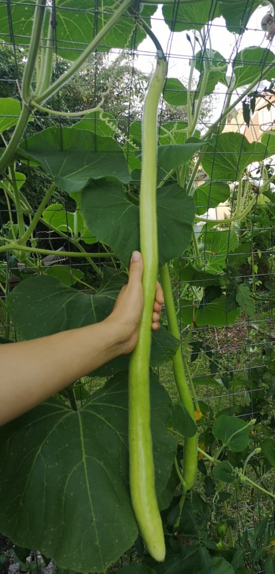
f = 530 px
How far back from the lens is the long green squash near 142,347?
Depth: 733 mm.
What's the distance from my viewpoint to the large green leaf near 74,313?
It's roughly 897 mm from the lens.
Length of the large green leaf near 74,313?
Around 299 mm, longest side.
Please tell me how long the long green squash near 142,347 is.
It measures roughly 675 mm.
How far is it from the large green leaf near 74,313 over to the long green squash near 142,347?
Around 204 mm.
